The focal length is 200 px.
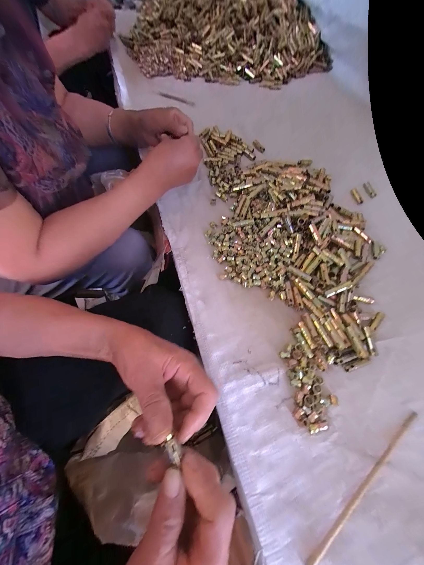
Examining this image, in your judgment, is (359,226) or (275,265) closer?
(275,265)

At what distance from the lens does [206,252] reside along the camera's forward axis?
0.355 metres

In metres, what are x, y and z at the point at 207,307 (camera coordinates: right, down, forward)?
(-0.006, 0.040, 0.313)

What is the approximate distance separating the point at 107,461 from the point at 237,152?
698mm

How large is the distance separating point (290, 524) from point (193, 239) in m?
0.381

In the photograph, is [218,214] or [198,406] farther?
[218,214]

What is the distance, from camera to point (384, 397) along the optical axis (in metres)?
0.264

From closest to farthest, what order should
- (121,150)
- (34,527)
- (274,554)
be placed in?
(274,554), (34,527), (121,150)

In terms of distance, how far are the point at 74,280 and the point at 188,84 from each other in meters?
0.749

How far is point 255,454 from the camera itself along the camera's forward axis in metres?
0.237

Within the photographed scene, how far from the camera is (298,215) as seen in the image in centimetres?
36.8

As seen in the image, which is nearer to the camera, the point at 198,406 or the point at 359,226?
the point at 198,406

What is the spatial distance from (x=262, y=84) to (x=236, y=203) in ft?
1.962

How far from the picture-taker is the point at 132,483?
0.344 m

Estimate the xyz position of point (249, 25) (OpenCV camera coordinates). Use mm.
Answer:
(130, -899, 691)

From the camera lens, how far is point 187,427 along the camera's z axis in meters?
0.164

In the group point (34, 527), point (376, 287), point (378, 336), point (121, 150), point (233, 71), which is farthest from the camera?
point (233, 71)

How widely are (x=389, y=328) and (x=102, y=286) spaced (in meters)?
0.507

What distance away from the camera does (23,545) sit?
0.689 feet

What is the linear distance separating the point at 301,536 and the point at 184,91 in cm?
103.5

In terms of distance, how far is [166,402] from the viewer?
169 millimetres

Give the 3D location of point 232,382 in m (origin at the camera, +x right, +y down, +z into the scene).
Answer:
(0.028, 0.134, 0.266)

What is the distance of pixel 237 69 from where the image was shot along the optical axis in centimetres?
67.6
